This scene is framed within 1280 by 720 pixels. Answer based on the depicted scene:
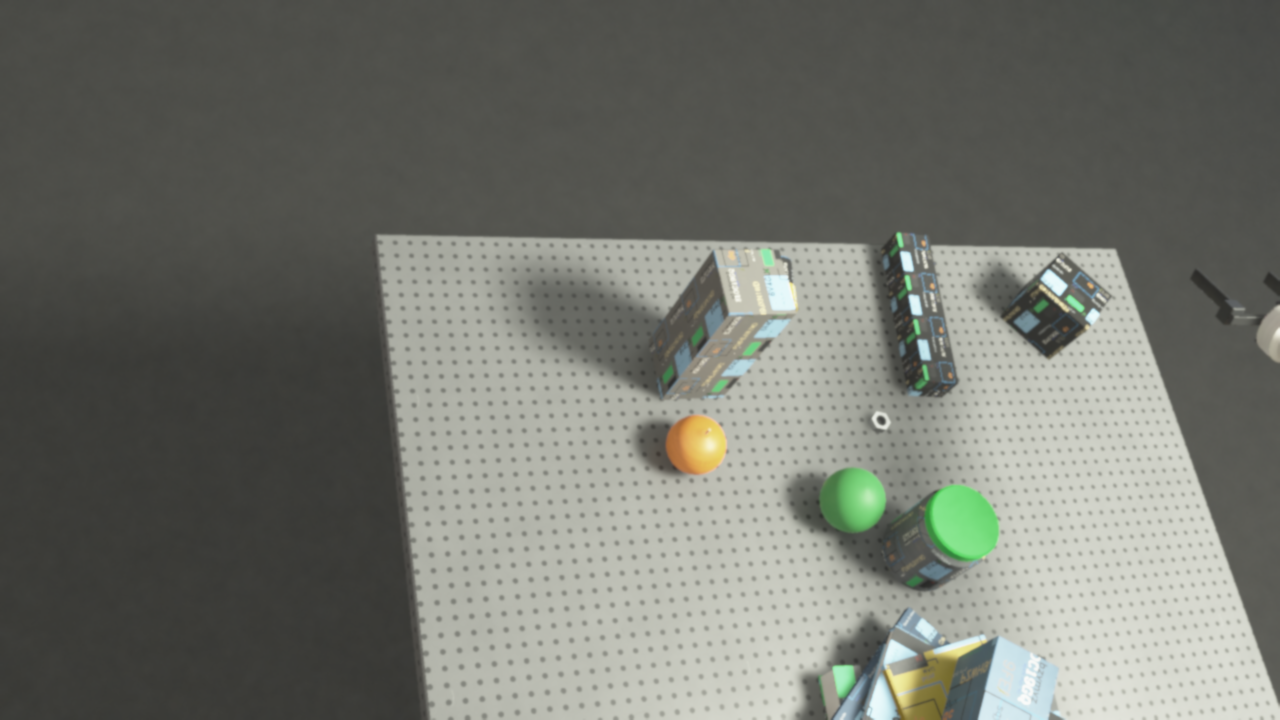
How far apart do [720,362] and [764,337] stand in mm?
59

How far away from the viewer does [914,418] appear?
1.560 m

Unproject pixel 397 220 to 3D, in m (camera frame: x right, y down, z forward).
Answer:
(-0.435, -0.250, 2.532)

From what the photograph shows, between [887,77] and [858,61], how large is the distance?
73mm

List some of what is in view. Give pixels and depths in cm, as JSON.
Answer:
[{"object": "box", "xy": [721, 323], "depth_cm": 132.3}]

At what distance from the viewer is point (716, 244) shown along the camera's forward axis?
1580 mm

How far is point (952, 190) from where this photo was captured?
3.012 m

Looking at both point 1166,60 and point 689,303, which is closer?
point 689,303

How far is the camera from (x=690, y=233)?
8.967ft

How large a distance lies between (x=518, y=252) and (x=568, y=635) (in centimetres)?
41.4

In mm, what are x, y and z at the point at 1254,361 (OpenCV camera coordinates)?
(1339, 3, 3075)

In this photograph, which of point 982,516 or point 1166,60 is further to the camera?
point 1166,60

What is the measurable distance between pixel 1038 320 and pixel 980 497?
312 mm

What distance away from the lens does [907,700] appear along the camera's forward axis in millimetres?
1324

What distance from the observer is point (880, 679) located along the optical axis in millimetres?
1335

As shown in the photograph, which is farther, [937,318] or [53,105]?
[53,105]

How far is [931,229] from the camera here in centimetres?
294.2

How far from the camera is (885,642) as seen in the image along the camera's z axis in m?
1.370
